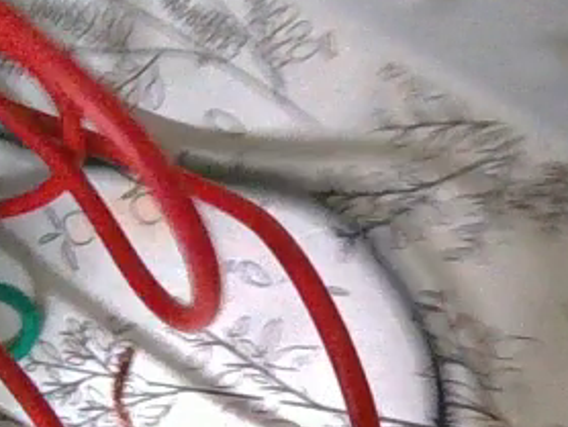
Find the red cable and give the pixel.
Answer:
[338,362]

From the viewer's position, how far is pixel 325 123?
11.9 cm

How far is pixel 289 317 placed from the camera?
12.5 cm

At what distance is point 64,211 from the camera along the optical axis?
13.4cm

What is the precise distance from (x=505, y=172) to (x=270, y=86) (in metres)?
0.037

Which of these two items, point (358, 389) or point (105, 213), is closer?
point (358, 389)

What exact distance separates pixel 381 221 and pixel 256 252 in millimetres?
20

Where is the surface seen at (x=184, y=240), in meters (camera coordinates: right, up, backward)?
(-0.015, -0.004, -0.122)

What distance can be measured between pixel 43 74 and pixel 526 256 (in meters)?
0.077

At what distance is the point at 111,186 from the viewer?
131 millimetres

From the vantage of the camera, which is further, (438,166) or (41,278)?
(41,278)

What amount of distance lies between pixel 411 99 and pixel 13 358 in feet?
0.258

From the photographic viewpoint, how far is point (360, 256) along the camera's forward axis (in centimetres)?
12.0

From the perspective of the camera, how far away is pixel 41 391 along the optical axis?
13.9 cm

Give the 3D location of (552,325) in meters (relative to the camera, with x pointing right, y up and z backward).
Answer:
(0.039, -0.016, -0.113)

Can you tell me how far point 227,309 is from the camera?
0.418 ft

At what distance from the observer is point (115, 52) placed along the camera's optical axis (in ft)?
0.421
